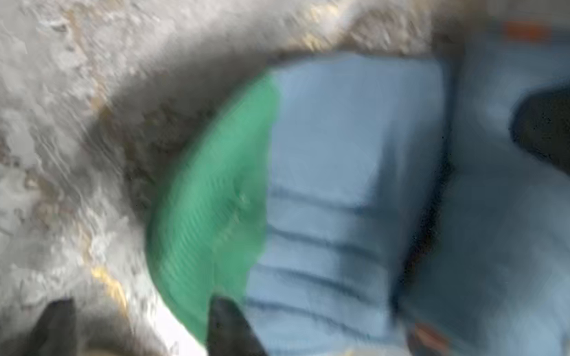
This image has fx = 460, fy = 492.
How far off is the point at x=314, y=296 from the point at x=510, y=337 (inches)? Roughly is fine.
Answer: 2
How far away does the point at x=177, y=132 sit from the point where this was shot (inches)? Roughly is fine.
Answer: 6
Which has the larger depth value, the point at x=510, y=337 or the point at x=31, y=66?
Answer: point at x=510, y=337
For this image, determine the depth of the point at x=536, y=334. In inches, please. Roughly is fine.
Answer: 6
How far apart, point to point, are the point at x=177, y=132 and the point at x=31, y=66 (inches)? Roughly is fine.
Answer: 2
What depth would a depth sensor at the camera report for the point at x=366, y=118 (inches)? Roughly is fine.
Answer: 6
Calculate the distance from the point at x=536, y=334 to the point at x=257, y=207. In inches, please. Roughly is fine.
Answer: 3
